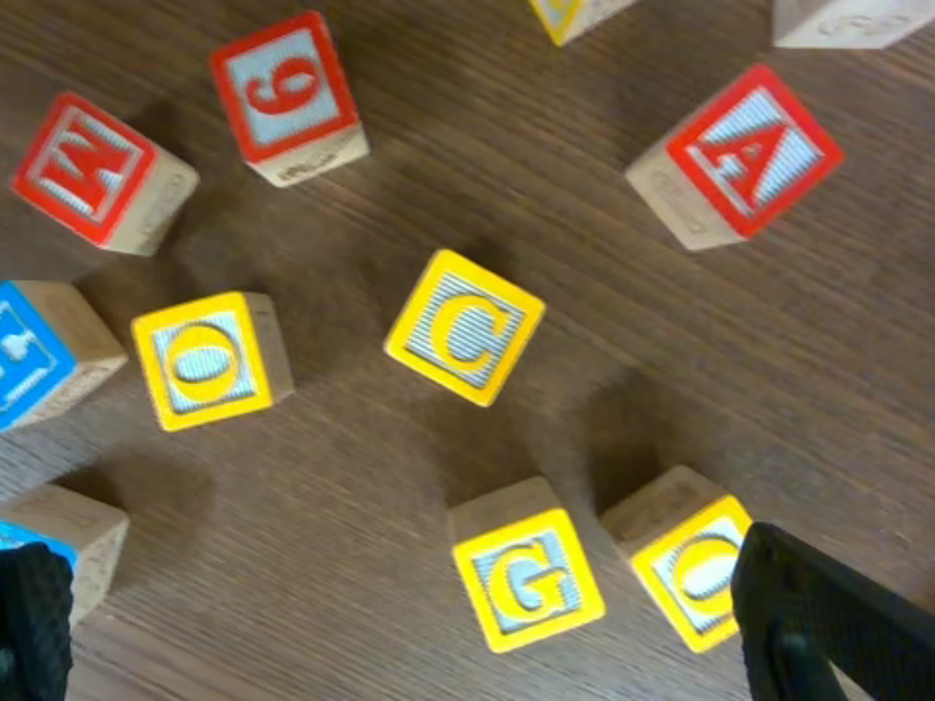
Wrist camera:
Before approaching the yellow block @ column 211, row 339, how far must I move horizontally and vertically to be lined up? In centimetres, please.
left 4.2 centimetres and up 0.5 centimetres
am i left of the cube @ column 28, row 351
no
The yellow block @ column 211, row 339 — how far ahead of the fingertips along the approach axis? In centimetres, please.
7.3 centimetres
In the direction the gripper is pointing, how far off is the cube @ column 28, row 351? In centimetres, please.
7.5 centimetres
